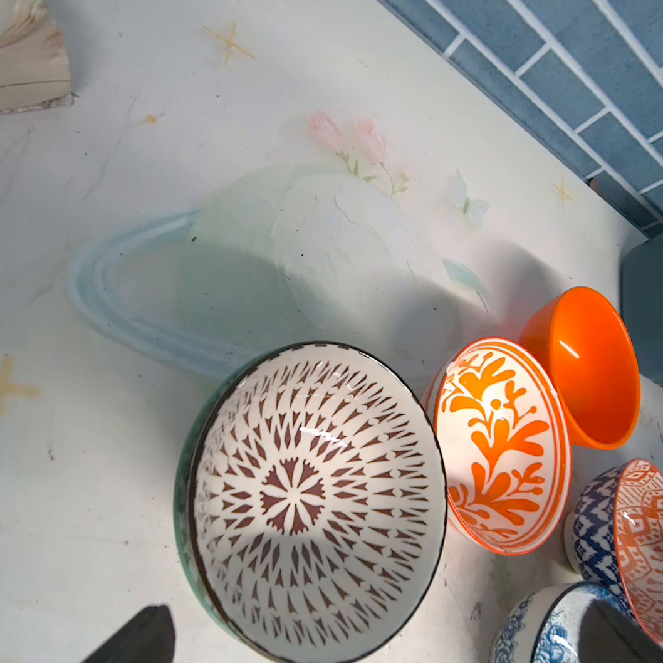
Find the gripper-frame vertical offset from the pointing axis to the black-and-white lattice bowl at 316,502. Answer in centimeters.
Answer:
6.2 centimeters down
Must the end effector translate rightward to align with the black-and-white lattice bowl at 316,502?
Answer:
no
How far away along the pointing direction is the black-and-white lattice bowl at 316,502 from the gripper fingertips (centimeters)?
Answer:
9.7 centimeters
